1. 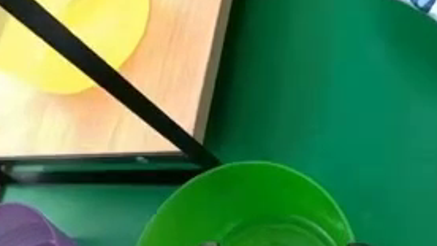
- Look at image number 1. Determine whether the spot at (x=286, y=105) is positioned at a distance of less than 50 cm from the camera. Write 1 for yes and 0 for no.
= 1
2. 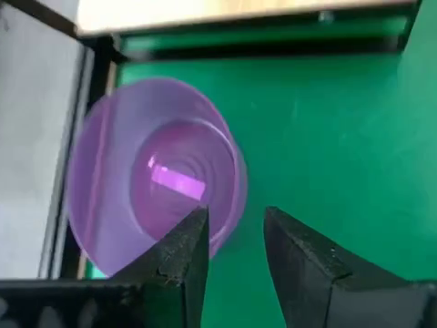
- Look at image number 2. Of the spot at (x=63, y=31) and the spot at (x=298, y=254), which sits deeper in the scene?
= spot at (x=63, y=31)
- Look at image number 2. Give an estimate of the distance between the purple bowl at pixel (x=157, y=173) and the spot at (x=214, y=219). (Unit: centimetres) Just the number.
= 5.3
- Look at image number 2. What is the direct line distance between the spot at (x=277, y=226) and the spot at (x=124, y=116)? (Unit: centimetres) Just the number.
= 14.6
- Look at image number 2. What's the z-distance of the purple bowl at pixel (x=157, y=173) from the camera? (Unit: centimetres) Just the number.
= 20.8
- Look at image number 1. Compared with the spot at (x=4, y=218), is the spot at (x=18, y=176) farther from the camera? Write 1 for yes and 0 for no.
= 1
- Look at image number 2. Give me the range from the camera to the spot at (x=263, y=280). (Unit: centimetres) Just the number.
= 17.8
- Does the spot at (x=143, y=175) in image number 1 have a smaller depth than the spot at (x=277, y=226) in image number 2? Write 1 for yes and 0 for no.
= 0
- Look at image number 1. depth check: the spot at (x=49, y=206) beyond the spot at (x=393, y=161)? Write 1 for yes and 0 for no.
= 1
